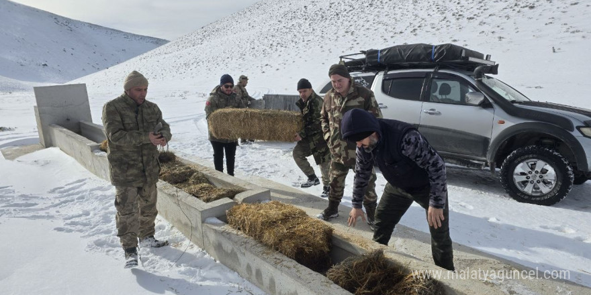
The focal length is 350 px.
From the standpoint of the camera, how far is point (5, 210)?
4766 millimetres

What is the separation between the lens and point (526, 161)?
188 inches

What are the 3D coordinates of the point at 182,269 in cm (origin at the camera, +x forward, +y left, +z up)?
(336, 110, -119)

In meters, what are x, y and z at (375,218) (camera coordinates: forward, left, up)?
(3.22, -0.75, -0.66)

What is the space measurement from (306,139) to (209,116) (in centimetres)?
171

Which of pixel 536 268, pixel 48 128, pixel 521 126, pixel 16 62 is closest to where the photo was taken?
pixel 536 268

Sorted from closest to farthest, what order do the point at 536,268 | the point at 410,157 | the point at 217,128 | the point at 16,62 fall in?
the point at 410,157 → the point at 536,268 → the point at 217,128 → the point at 16,62

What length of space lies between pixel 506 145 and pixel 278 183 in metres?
3.56

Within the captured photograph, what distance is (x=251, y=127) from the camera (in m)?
5.99

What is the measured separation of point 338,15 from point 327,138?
3816 cm

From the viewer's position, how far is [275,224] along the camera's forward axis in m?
3.20

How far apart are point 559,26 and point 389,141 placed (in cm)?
2332

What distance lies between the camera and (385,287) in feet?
8.46

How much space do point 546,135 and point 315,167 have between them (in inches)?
154

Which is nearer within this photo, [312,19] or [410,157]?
[410,157]

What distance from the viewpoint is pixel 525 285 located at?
2.68 m

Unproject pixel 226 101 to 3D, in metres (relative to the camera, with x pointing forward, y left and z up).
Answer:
(6.03, 1.20, 0.80)

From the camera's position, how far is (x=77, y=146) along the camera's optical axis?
707 centimetres

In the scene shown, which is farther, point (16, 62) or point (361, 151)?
point (16, 62)

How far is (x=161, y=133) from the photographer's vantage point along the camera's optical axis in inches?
139

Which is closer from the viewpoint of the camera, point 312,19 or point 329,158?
point 329,158

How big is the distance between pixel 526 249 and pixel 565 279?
887mm

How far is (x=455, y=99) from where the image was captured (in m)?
5.54
